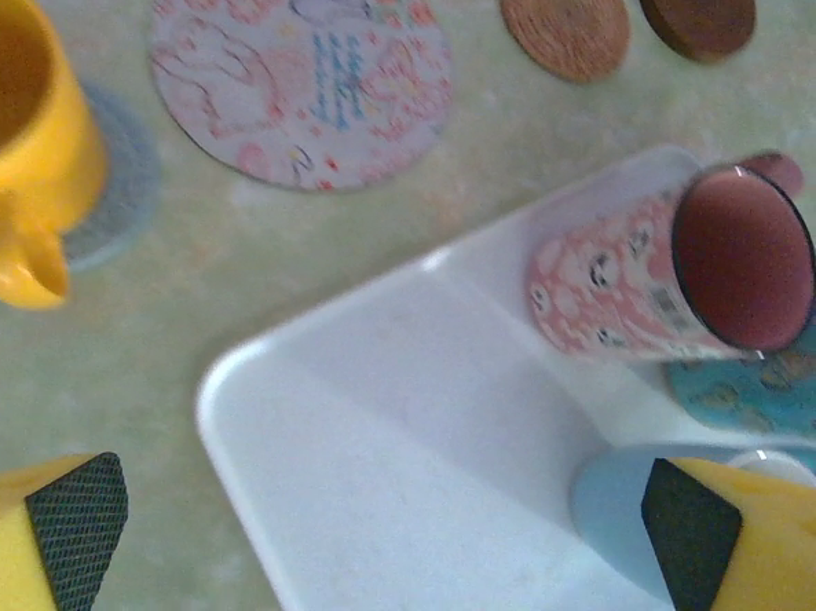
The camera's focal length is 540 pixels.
Which way, left or right, is the correct direction to pan the camera to centre the pink ghost cup?
Answer:
right
To shove the pink ghost cup toward the middle of the image, which side of it do you press on, right or left?
Answer:
right
